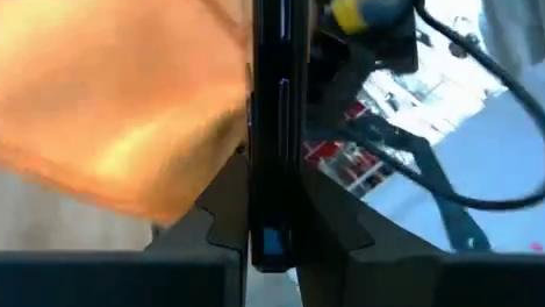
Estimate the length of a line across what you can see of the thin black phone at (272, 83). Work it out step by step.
Physical size ≈ 1.1 cm
Endpoints: (254, 83), (305, 83)
Apparent size = 305 - 254 = 51 px
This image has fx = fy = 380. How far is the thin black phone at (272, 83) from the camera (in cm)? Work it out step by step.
Distance = focal length · physical size / apparent size = 380 · 1.1 / 51 = 8.2 cm
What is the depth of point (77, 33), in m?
0.118
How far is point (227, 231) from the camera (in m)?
0.063
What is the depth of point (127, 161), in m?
0.116
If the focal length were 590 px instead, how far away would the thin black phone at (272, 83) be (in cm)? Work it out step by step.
Distance = focal length · physical size / apparent size = 590 · 1.1 / 51 = 12.7 cm
